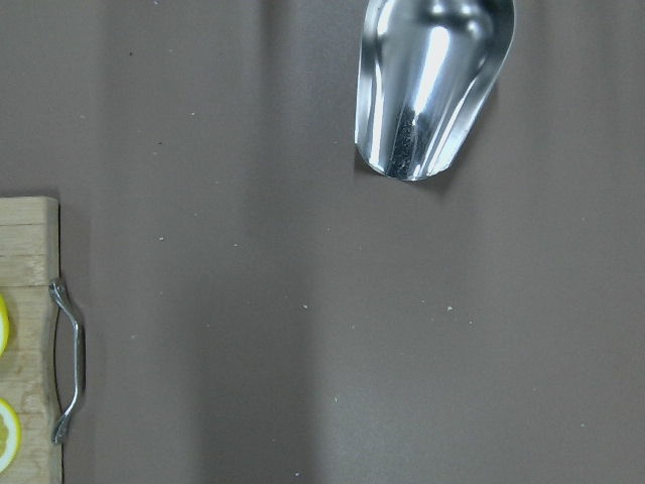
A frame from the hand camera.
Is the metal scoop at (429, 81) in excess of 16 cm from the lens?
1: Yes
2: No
1
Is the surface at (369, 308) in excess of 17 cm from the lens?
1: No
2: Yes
2
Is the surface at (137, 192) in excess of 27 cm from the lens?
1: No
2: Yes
2
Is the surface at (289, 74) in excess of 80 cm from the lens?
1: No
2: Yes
1
